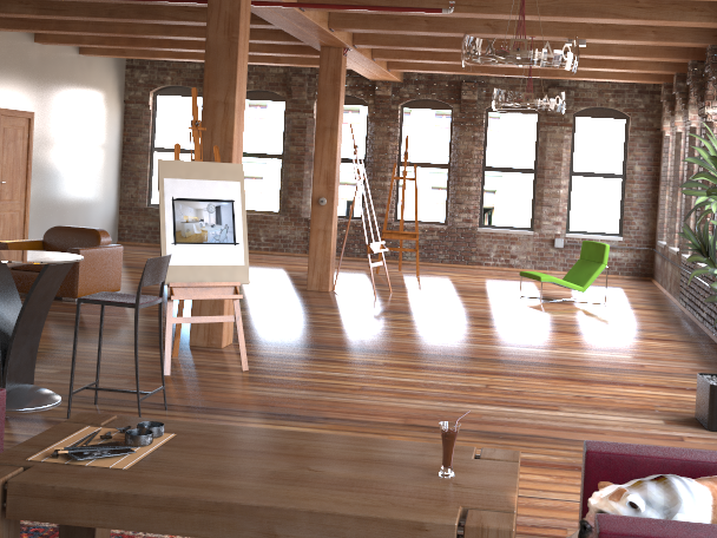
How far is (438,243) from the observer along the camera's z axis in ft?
58.5

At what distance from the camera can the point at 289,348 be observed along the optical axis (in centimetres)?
912

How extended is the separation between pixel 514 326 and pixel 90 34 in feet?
22.6

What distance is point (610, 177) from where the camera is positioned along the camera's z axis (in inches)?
684

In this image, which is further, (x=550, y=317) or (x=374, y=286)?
(x=374, y=286)

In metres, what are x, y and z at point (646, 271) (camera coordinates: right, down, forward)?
(4.82, 0.05, 17.26)

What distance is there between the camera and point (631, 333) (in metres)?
11.0

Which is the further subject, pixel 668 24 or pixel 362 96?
pixel 362 96

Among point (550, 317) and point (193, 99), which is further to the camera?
point (550, 317)

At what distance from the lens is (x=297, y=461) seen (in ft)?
12.2

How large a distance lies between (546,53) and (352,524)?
424 cm

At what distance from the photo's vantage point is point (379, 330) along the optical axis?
10339mm

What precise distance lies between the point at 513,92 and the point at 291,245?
8.00 metres

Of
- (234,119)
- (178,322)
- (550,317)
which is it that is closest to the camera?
(178,322)

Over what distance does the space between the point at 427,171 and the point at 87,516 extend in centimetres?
1491

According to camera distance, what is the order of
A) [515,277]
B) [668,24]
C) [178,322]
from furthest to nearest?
[515,277] > [668,24] > [178,322]

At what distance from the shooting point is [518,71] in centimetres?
741

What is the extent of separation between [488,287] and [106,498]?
1181 centimetres

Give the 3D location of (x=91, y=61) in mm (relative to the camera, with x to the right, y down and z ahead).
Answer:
(-4347, -3380, 17137)

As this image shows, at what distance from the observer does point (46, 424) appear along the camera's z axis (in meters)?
6.26

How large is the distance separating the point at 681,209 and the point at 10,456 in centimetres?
1300

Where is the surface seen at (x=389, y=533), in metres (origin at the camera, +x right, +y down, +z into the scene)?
(0.10, 0.79, 3.18)

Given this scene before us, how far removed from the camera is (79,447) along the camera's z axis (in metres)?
3.69
